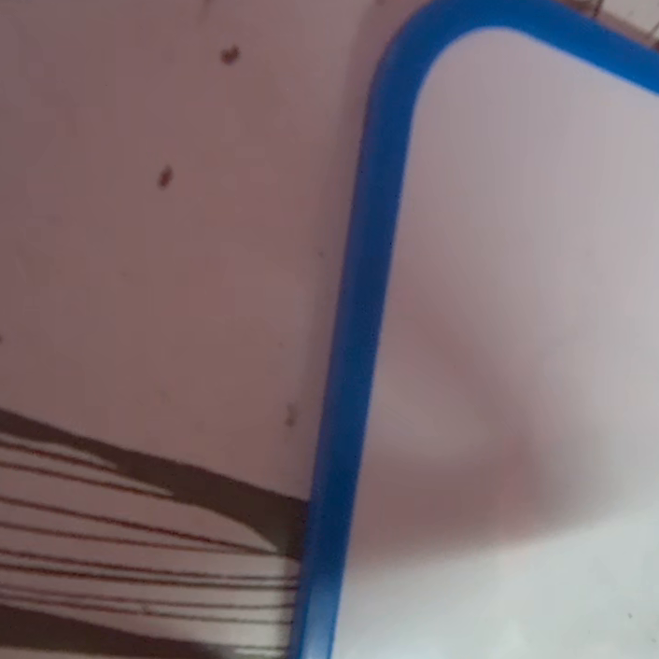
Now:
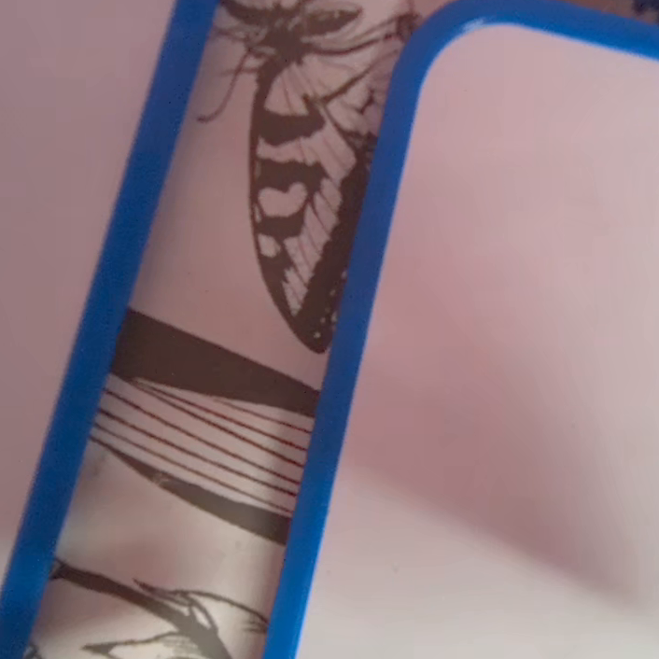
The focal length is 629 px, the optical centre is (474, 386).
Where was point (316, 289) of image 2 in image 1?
out of view
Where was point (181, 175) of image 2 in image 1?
out of view
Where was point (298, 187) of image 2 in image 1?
out of view
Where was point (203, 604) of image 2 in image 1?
out of view
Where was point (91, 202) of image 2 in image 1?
out of view
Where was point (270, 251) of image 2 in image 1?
out of view
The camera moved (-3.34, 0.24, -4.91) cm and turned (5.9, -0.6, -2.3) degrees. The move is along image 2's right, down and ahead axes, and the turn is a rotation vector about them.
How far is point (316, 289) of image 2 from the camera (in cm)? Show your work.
Same point in image 1: out of view, so can't triangulate
Depth ≈ 11.3 cm
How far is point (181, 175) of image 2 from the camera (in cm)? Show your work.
Same point in image 1: out of view, so can't triangulate
Depth ≈ 10.1 cm
